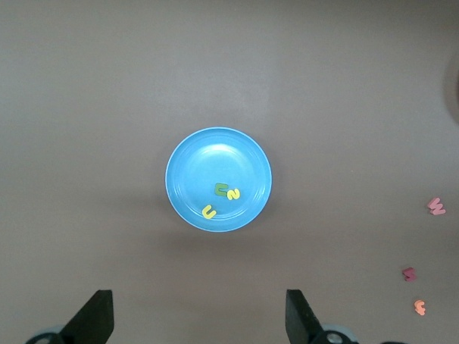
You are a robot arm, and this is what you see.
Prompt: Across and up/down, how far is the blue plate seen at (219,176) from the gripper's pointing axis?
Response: right 10 millimeters and up 44 millimeters

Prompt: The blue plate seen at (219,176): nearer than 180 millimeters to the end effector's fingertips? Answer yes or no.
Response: no

